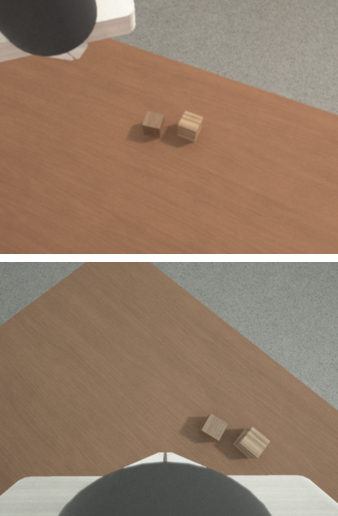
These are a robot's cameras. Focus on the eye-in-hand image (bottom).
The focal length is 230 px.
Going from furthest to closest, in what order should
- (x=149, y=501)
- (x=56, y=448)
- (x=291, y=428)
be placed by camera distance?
1. (x=291, y=428)
2. (x=56, y=448)
3. (x=149, y=501)

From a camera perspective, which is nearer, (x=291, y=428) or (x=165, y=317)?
(x=291, y=428)

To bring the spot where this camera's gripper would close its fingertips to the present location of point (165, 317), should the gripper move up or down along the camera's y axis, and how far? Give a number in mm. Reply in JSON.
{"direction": "up", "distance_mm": 192}

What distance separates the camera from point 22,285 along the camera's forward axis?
4.284 feet

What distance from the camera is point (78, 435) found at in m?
0.399

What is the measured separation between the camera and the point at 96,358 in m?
0.441

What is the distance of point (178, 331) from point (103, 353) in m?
0.154

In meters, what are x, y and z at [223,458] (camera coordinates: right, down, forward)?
(0.095, 0.121, 0.401)

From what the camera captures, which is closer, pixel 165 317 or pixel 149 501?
pixel 149 501

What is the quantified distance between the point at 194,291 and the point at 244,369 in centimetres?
104.9

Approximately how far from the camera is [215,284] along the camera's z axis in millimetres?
1376

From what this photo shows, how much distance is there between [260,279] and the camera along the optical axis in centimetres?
140.4

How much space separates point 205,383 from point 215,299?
1.058 metres

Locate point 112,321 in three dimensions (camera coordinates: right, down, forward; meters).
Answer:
(-0.115, -0.136, 0.466)

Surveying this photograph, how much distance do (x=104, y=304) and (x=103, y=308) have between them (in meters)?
0.010

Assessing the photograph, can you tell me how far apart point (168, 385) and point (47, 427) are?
8.84 inches

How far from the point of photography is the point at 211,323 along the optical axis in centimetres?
47.6

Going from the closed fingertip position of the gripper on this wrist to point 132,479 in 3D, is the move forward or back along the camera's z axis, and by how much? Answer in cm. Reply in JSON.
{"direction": "back", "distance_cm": 9.7}

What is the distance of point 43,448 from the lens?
390 millimetres

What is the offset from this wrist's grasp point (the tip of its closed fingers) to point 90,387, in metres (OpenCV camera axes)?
(-0.142, -0.048, 0.271)

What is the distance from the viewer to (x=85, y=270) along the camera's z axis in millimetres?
498

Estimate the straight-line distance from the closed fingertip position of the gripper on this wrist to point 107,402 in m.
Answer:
0.287

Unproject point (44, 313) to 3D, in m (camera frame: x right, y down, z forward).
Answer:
(-0.250, -0.151, 0.463)

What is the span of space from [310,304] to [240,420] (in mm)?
1308

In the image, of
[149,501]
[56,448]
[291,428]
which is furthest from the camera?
[291,428]

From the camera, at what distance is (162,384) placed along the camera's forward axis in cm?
43.4

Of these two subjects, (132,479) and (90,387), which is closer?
(132,479)
